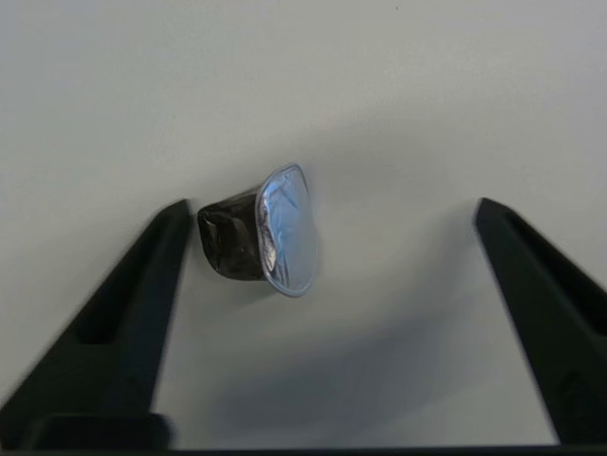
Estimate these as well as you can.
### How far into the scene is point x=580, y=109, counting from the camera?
0.128 m.

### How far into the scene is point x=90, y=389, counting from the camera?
0.065 m.

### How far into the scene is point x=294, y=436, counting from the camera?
0.136 m.

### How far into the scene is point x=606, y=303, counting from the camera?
0.080 m.

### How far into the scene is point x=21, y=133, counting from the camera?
0.124 m.

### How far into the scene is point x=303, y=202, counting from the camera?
0.117 m.

